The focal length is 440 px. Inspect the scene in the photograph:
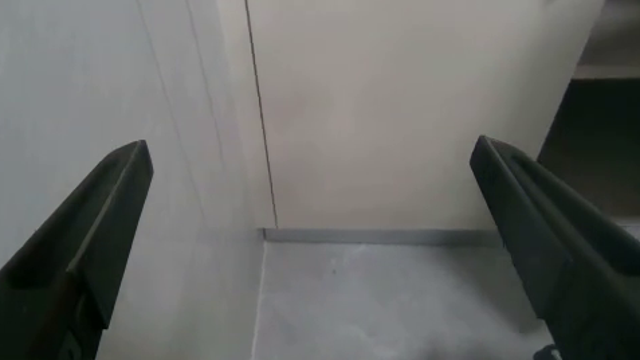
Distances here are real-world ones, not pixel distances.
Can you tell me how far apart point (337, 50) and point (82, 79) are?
1.141 feet

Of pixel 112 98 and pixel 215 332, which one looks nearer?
pixel 112 98

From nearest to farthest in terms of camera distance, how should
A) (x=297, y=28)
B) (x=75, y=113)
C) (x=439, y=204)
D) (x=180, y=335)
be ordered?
1. (x=75, y=113)
2. (x=180, y=335)
3. (x=297, y=28)
4. (x=439, y=204)

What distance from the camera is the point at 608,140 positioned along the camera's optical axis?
0.61 meters

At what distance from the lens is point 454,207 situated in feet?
2.30

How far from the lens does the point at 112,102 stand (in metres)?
0.24

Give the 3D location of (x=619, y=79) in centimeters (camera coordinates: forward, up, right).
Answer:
(55.0, 12.0, 35.6)

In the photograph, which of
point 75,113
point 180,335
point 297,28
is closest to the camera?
point 75,113

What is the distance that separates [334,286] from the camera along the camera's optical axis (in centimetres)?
77.7

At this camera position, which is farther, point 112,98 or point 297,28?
point 297,28

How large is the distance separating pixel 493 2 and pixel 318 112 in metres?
0.23

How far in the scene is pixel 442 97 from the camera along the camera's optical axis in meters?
0.56

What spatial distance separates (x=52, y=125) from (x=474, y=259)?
76.4 centimetres

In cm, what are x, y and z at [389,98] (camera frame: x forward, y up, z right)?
(55.6, 10.2, 8.6)

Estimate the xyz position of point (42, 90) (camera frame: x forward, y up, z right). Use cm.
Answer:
(17.8, 3.8, -12.0)

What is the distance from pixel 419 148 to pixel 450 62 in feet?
0.43

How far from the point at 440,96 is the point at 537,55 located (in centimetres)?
11.3

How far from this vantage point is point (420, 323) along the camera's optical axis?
74.3cm

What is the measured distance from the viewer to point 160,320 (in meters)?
0.31

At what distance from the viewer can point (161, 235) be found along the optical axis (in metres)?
0.31

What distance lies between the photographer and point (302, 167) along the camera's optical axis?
2.081ft

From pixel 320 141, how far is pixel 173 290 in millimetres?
321

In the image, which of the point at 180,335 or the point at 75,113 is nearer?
the point at 75,113
